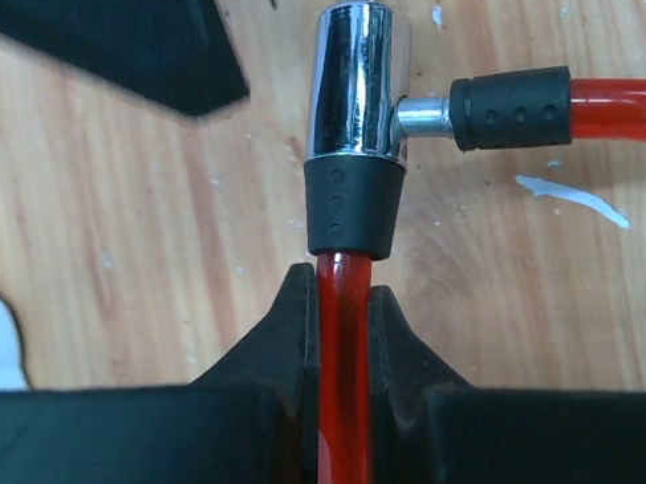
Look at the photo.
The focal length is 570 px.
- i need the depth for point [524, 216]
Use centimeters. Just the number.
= 16.7
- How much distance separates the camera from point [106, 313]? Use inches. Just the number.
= 12.5
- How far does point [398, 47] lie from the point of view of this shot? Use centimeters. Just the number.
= 13.4
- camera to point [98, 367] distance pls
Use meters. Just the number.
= 0.326
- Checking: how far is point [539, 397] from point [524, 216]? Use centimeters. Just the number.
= 14.1
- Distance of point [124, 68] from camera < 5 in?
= Yep
